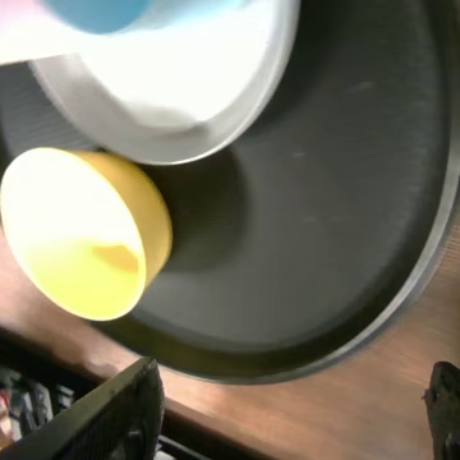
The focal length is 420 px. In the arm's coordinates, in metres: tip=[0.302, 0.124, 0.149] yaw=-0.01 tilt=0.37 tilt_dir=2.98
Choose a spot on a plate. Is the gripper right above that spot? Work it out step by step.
Plate: pixel (164, 93)
Spot straight below the gripper: (393, 196)
Error right in the image ~ -0.147 m
Error up in the image ~ 0.051 m
Image right, in the arm's axes = (cos(yaw), sin(yaw)) = (cos(-0.01), sin(-0.01)) = (1.000, -0.010)
Image up, in the arm's axes = (-sin(yaw), cos(yaw)) = (0.010, 1.000)
Move = error right * image right + error up * image up = -0.147 * (1.000, -0.010) + 0.051 * (0.010, 1.000) = (-0.146, 0.052) m
Goal = tip + move = (0.302, 0.124) + (-0.146, 0.052) = (0.156, 0.176) m
Distance to move = sqrt((-0.146)**2 + 0.052**2) = 0.155 m
Lined up (within 0.02 m)? 0.155 >= 0.02, so no
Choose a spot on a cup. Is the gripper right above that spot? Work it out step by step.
Cup: pixel (84, 212)
Spot straight below the gripper: (393, 196)
Error right in the image ~ -0.231 m
Error up in the image ~ -0.038 m
Image right, in the arm's axes = (cos(yaw), sin(yaw)) = (cos(-0.01), sin(-0.01)) = (1.000, -0.010)
Image up, in the arm's axes = (-sin(yaw), cos(yaw)) = (0.010, 1.000)
Move = error right * image right + error up * image up = -0.231 * (1.000, -0.010) + (-0.038) * (0.010, 1.000) = (-0.231, -0.036) m
Goal = tip + move = (0.302, 0.124) + (-0.231, -0.036) = (0.071, 0.088) m
Distance to move = sqrt((-0.231)**2 + (-0.036)**2) = 0.234 m
Lined up (within 0.02 m)? 0.234 >= 0.02, so no
